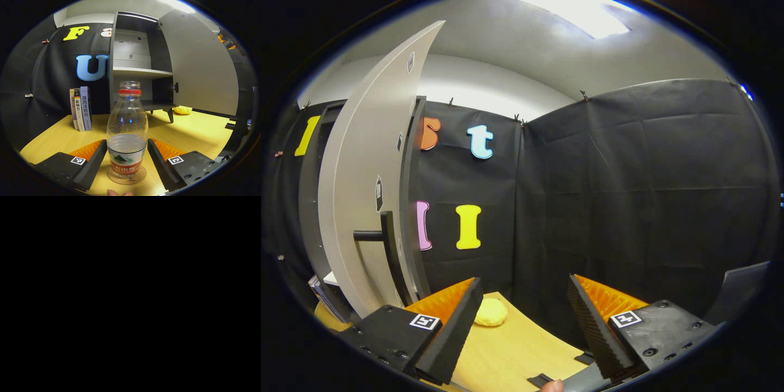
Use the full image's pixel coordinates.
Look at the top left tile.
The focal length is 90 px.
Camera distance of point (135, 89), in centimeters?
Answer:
12.0 cm
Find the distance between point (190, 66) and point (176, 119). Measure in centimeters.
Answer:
39.9 cm
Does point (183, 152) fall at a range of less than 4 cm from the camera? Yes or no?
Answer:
no
